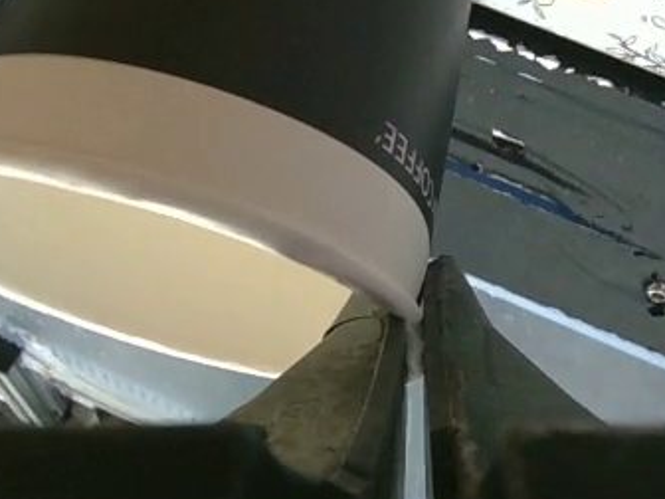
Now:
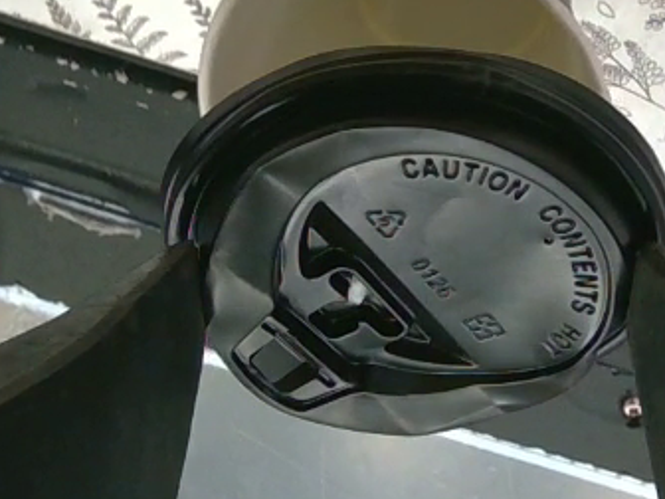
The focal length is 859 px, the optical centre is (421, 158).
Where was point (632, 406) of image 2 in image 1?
[656, 292]
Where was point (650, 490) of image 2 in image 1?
out of view
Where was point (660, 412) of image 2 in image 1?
on the gripper
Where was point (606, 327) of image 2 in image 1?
moved
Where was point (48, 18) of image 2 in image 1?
out of view
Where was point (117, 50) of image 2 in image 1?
out of view
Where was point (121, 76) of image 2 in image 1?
out of view
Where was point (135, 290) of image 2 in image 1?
on the gripper
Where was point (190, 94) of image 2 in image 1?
out of view
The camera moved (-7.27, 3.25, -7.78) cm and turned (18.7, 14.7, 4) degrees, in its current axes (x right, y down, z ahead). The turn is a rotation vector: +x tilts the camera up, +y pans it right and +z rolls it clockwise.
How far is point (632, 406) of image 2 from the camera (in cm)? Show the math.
Match in image 1: (656, 292)
Lens distortion: small
With the camera's turn undone = (656, 292) rotated by (-18.7, -14.7, -4) degrees = (461, 584)
Parallax in y = 584 - 406 = 178 px
Pixels from centre = 584 - 158 = 426 px
Depth = (focal length * move down - pixels from centre * move ahead) / parallax = (859 * 3.25 - 426 * (-7.78)) / 178 = (2791.75 - (-3314.28)) / 178 = 6106.03 / 178 = 34.3 cm
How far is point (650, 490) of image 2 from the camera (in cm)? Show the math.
Match in image 1: out of view, so can't triangulate
Depth by eye ~ 37.7 cm
